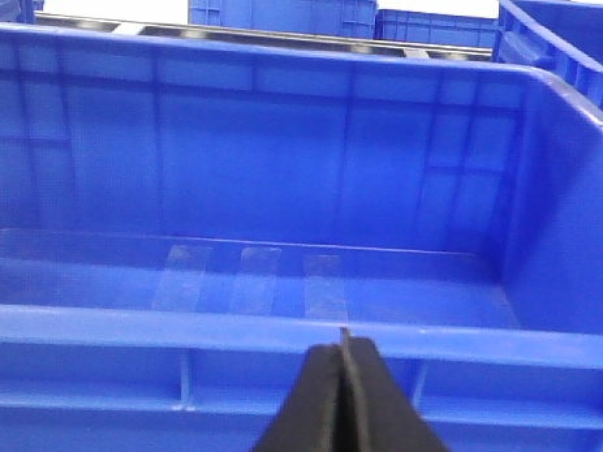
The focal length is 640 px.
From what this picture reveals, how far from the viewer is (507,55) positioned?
679 millimetres

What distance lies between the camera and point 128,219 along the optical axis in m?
0.511

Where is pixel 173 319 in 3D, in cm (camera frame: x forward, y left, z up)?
(18.3, 3.6, -2.6)

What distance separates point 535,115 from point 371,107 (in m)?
0.116

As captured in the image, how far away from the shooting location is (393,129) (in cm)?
47.3

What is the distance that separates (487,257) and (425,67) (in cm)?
16.5

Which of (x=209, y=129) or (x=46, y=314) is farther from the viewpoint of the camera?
(x=209, y=129)

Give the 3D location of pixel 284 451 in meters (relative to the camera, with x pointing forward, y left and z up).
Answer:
(0.079, 0.002, -0.027)

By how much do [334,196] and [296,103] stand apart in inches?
3.18

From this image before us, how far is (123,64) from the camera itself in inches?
17.72

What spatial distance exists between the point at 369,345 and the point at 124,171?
1.351ft

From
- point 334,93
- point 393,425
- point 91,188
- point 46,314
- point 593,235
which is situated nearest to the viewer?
point 393,425

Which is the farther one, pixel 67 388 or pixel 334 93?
pixel 334 93

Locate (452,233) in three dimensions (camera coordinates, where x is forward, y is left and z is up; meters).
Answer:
(0.518, -0.123, -0.006)

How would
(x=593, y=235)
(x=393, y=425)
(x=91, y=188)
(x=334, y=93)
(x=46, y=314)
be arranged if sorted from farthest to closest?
(x=91, y=188) → (x=334, y=93) → (x=593, y=235) → (x=46, y=314) → (x=393, y=425)

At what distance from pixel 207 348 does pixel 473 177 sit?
0.361m

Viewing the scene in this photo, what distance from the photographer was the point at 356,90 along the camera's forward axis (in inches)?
18.06

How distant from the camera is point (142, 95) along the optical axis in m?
0.461

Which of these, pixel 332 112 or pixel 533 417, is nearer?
pixel 533 417

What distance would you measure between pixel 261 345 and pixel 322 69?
31.0 centimetres

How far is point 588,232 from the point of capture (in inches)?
14.32

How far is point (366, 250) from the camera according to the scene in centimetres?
52.4

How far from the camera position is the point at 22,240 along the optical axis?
503mm
